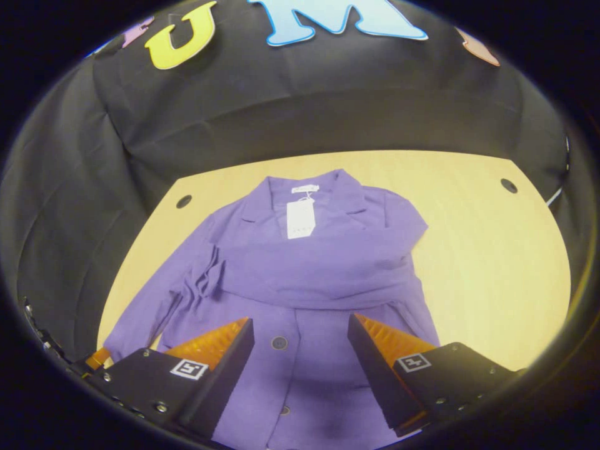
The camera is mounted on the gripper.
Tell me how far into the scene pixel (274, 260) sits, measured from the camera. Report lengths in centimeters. It's about 29.0 cm away.
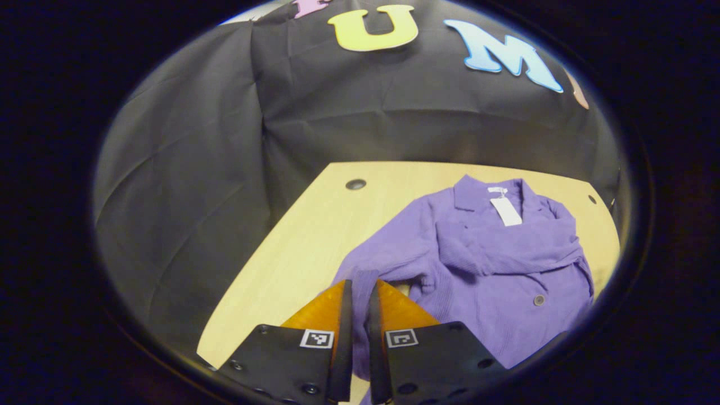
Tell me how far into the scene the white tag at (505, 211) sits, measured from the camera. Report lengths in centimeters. It's about 27.0 cm away.
